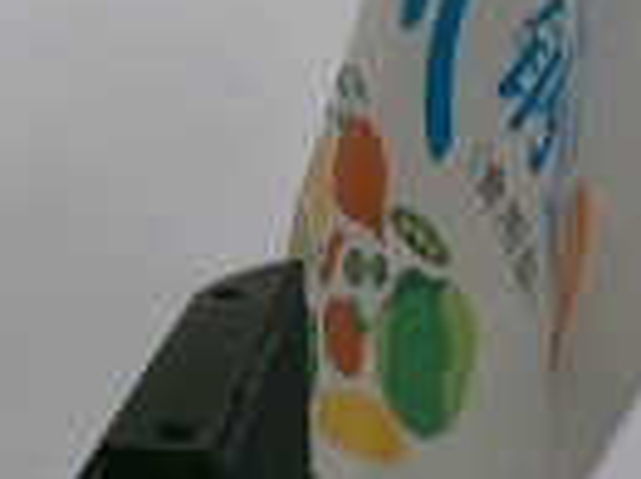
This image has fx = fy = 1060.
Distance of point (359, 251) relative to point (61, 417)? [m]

0.079 metres or so.

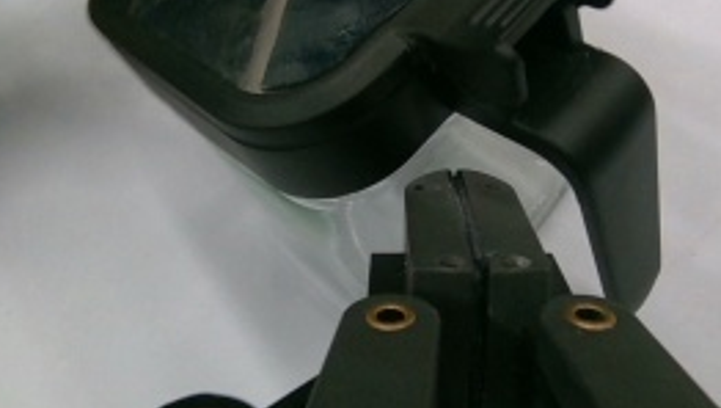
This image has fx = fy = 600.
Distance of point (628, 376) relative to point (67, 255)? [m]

0.190 metres or so.

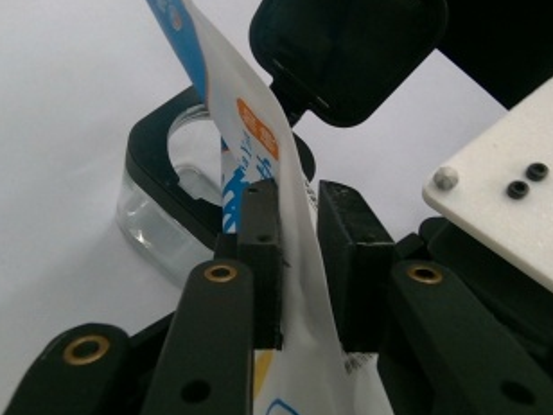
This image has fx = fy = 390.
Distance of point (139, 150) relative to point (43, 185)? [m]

0.094 metres or so.

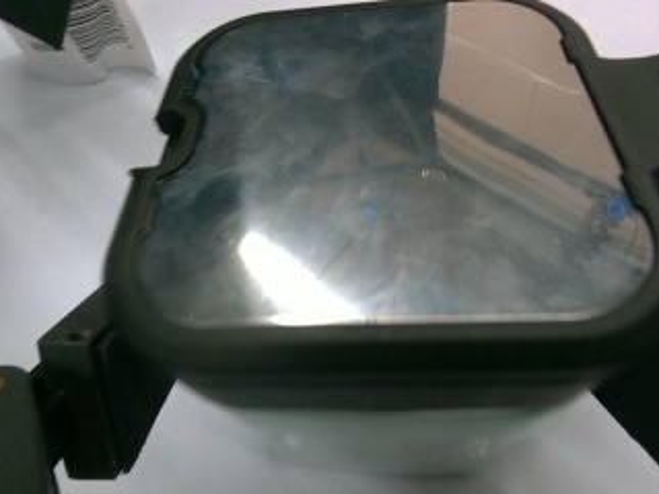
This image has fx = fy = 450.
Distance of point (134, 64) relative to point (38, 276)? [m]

0.127 metres or so.

